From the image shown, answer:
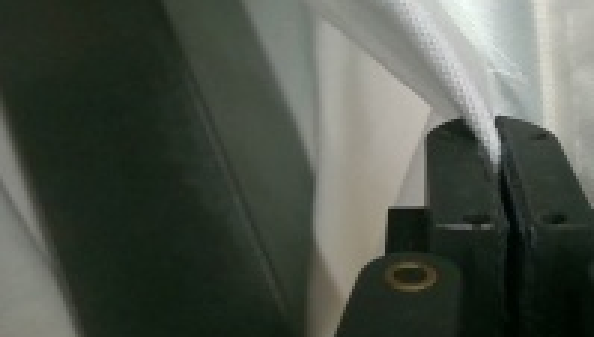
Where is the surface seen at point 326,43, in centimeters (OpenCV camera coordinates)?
(1.2, -4.7, 24.1)

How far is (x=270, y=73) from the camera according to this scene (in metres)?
0.25

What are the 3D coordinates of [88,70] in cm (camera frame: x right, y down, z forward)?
(-5.7, -2.8, 19.4)

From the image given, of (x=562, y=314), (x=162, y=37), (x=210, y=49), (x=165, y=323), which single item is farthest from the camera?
(x=210, y=49)

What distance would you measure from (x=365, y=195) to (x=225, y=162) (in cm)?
5.6

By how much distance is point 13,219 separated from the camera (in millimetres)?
223

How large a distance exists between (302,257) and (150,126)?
67 mm

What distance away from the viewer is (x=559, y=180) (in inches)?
3.36

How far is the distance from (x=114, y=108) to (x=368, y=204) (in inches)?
3.32

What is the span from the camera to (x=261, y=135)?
23.7 cm

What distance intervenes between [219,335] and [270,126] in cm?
8.7

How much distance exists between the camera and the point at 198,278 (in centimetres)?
17.8

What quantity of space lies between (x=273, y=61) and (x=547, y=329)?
184 millimetres

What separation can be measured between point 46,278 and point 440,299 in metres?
0.17

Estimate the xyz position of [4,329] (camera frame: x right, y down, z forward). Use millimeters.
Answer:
(-83, 47, 212)

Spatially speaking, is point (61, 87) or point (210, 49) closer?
point (61, 87)

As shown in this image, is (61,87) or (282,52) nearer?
(61,87)

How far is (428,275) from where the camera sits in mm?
73

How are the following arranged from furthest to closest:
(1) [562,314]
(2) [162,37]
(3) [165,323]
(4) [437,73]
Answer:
1. (2) [162,37]
2. (3) [165,323]
3. (4) [437,73]
4. (1) [562,314]

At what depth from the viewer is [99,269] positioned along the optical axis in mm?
178

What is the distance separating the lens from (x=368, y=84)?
0.23 meters

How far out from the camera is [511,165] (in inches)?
3.60

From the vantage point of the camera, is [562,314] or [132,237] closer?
[562,314]
